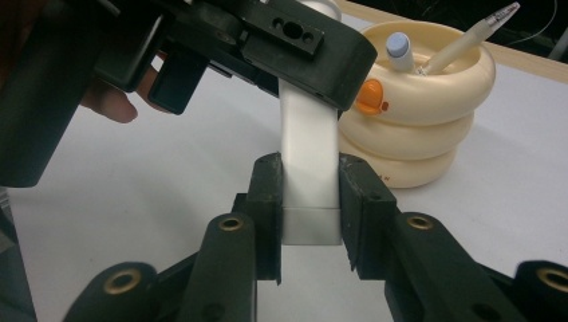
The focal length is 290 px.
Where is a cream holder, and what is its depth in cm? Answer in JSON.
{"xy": [407, 137], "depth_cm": 18.6}
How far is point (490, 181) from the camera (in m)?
0.232
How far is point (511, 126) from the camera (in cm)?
27.5
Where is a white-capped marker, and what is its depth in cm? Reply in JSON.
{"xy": [399, 50], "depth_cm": 15.1}
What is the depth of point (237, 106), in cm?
32.0
